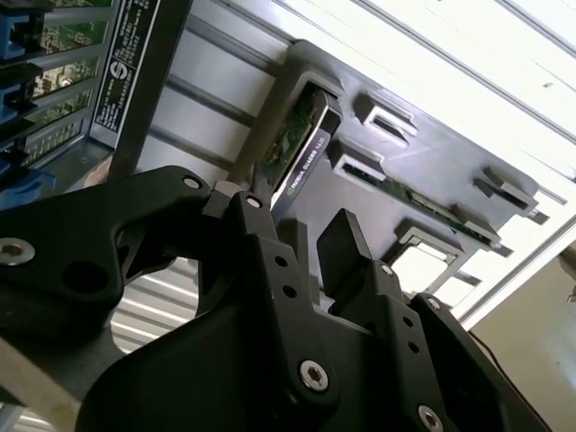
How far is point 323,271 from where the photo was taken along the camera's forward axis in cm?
14.4

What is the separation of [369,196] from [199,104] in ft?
0.470

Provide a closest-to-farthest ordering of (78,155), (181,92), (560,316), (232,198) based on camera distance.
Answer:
(232,198) < (78,155) < (181,92) < (560,316)

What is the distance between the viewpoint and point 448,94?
242mm

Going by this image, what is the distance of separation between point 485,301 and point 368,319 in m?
0.303

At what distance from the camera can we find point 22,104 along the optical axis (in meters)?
0.112

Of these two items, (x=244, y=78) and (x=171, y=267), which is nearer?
(x=244, y=78)

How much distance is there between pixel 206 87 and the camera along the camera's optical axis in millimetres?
242

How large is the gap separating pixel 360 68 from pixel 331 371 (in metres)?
0.214

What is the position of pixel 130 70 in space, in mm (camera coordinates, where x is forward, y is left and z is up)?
(218, 97, 90)

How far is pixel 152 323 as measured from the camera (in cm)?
36.7

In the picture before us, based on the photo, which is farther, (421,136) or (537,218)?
(537,218)

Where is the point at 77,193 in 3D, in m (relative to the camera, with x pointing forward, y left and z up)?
(0.081, 0.048, 0.005)

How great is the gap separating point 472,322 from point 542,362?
6.211 ft

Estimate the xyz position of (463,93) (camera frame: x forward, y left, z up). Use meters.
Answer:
(0.242, -0.120, 0.084)

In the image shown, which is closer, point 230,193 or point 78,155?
point 230,193

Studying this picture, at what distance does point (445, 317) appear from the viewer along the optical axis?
0.108 meters

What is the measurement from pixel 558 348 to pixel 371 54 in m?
2.104

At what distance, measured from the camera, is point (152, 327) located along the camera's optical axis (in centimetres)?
36.9

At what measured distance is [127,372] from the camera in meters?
0.055

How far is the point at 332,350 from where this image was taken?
0.078 m

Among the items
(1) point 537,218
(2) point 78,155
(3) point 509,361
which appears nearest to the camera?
(2) point 78,155

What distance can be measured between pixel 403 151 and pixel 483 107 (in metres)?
0.061
